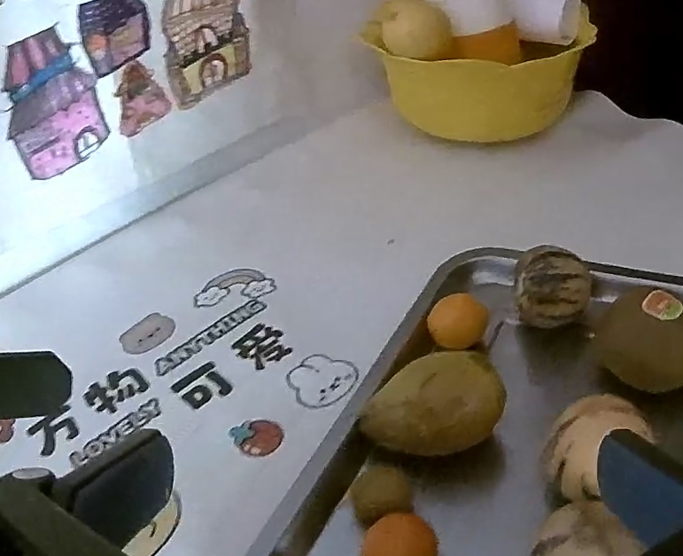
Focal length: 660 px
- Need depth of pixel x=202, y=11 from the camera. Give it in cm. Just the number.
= 51.1
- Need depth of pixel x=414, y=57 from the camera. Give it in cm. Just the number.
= 51.1
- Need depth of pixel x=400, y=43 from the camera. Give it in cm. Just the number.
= 50.6
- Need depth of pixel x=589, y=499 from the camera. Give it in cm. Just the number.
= 27.4
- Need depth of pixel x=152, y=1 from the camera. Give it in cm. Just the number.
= 47.8
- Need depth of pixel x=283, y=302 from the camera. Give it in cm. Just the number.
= 45.2
